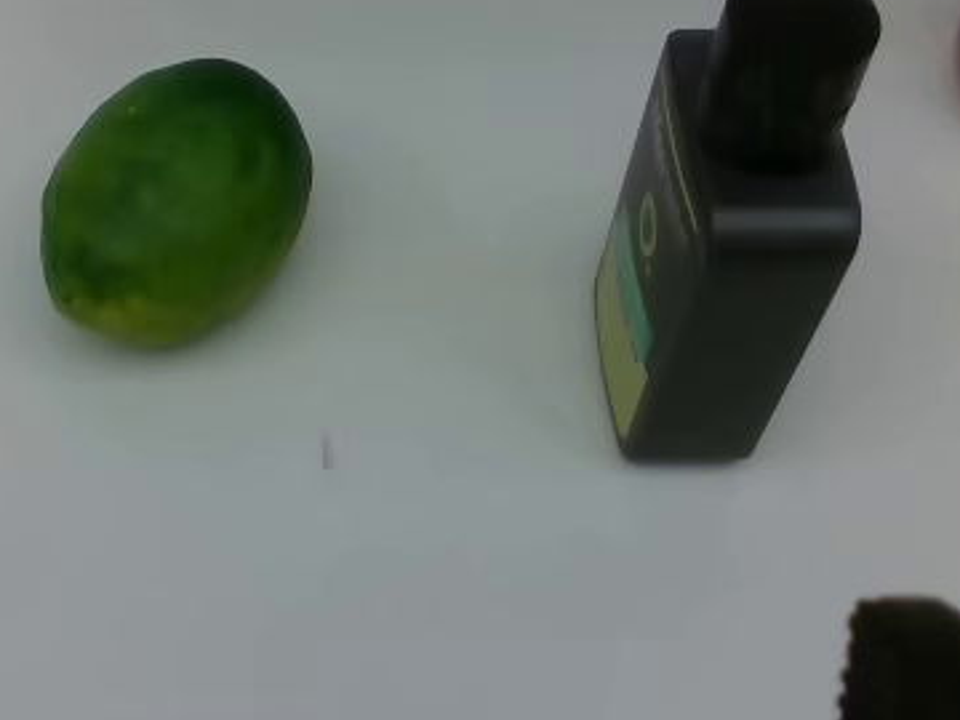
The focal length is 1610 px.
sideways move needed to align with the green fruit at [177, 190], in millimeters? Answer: 39 mm to the left.
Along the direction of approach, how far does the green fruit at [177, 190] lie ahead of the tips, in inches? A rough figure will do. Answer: That'd be 11 in.
